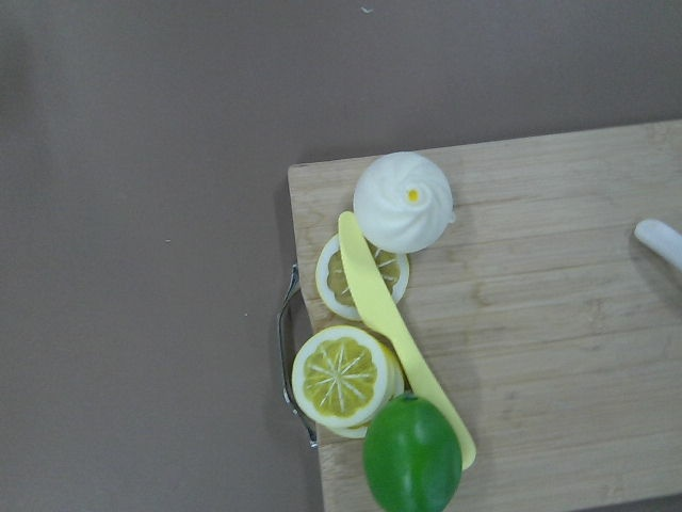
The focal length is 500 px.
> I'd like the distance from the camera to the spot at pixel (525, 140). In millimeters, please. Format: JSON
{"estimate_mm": 323}
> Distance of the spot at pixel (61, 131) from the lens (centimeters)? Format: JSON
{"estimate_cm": 32.2}
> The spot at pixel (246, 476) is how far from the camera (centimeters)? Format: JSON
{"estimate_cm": 31.9}
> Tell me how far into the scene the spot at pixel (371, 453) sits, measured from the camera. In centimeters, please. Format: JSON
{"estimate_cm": 27.9}
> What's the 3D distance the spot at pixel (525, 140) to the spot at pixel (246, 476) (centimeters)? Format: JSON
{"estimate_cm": 28.3}
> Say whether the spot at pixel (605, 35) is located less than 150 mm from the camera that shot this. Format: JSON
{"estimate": false}
